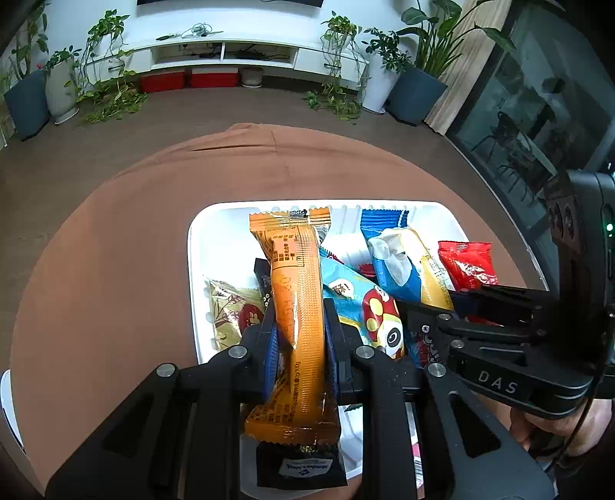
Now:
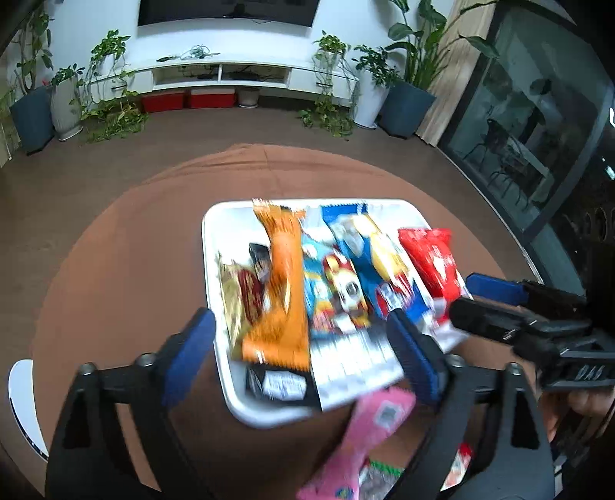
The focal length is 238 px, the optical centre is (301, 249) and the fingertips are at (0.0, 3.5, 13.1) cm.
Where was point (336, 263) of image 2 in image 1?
[380, 306]
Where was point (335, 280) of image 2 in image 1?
[379, 331]
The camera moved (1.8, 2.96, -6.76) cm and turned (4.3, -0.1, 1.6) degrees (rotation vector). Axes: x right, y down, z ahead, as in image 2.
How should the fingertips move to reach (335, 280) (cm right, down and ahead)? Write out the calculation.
Match in image 1: (379, 331)
Lens distortion: small
Without the rotation = (379, 331) rotated by (-4.3, 0.1, -1.6) degrees = (384, 349)
Disparity in y = 349 - 280 = 69 px
Pixels from centre = 349 - 249 = 100 px
Depth = (focal length * move down - pixels from centre * move ahead) / disparity = (238 * 2.96 - 100 * (-6.76)) / 69 = (704.48 - (-676)) / 69 = 1380.48 / 69 = 20.0 cm
Right of the camera = (x - centre x) * depth / focal length = (335 - 301) * 20.0 / 238 = 2.9 cm
Down from the camera = (y - centre y) * depth / focal length = (280 - 249) * 20.0 / 238 = 2.6 cm
Offset = (right, down, depth) - fingertips = (2.9, 2.6, 20.0) - (0.0, 3.5, 13.1) = (2.9, -0.9, 6.9) cm
Would closing now pinch that exact spot? no
